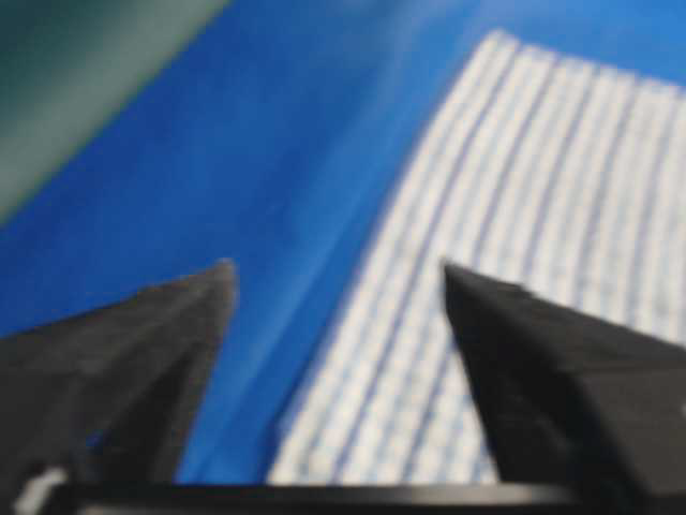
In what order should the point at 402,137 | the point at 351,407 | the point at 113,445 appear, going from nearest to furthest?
the point at 113,445 < the point at 351,407 < the point at 402,137

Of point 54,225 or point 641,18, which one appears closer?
point 54,225

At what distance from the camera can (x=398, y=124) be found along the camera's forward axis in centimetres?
42.9

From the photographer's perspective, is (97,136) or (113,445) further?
(97,136)

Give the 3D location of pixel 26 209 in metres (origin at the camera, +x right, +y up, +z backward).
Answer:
(-0.164, 0.023, -0.367)

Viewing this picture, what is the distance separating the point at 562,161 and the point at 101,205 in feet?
0.887

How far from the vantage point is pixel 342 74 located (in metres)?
0.458

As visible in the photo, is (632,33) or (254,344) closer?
(254,344)

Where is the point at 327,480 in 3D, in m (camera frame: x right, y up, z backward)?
(-0.001, -0.094, -0.284)

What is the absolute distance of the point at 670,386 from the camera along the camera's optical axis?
9.0cm

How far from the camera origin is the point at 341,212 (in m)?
0.380

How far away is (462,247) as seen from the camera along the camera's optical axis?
368 millimetres

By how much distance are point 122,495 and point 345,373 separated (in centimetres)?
23.0

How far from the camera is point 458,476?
286 mm

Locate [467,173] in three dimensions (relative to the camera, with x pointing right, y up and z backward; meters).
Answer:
(0.081, 0.047, -0.405)

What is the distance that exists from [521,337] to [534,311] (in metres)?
0.011

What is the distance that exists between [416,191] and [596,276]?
10.8 cm

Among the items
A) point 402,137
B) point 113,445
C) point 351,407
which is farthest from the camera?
point 402,137

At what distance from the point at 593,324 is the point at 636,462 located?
30 mm

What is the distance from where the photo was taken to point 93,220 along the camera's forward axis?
0.365 m

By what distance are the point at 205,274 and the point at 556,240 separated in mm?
271

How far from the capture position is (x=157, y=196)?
0.380m

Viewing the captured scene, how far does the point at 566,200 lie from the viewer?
39.3 cm
